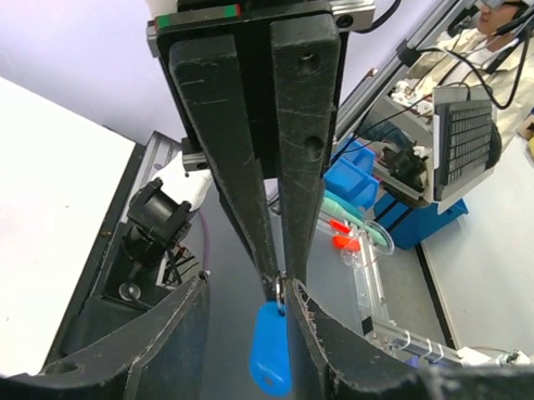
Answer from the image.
Centering the tool tip on the blue tag calls for a sideways translation of one centimetre right.
